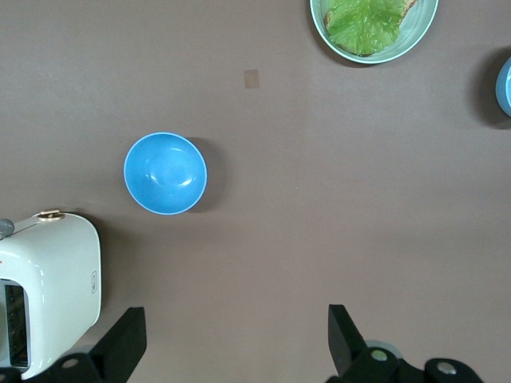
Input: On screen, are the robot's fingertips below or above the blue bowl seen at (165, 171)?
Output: Below
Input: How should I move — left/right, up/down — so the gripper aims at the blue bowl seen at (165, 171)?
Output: Left: 153 millimetres and up: 69 millimetres
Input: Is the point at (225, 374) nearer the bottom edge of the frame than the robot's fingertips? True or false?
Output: True
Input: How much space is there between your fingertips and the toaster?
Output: Around 412 millimetres
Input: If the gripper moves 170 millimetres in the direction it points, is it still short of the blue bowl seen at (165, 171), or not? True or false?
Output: True
